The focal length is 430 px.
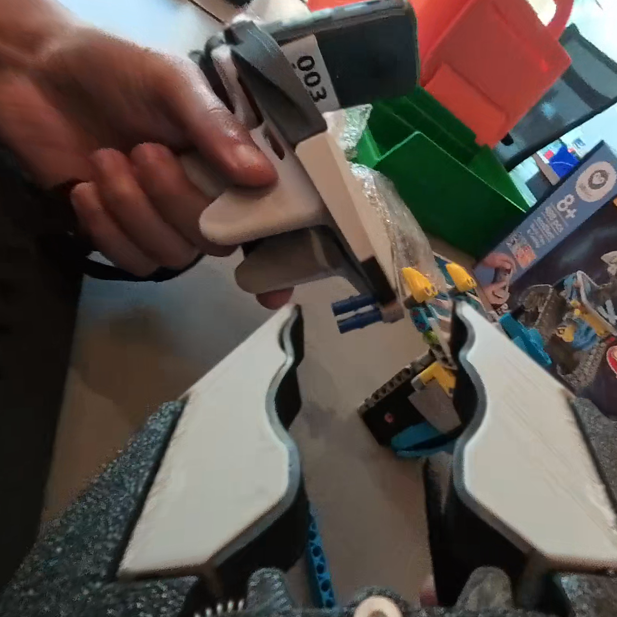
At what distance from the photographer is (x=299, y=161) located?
170 millimetres

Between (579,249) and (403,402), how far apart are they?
1.171 ft

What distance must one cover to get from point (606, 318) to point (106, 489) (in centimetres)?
51.8

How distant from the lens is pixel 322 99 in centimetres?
25.7

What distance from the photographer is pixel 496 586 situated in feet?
0.167

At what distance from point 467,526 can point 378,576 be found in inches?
7.60

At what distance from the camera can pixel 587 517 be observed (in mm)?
58

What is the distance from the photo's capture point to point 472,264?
23.87 inches

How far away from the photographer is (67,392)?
0.207 m

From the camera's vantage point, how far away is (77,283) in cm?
23.4

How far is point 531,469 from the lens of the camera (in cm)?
6.7

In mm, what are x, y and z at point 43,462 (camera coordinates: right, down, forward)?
(-96, 59, 174)

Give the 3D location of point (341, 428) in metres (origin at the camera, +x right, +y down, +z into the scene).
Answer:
(0.024, 0.081, 0.278)

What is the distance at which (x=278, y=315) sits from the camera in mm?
127

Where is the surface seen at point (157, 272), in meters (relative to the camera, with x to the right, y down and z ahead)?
(-0.074, -0.016, 0.239)
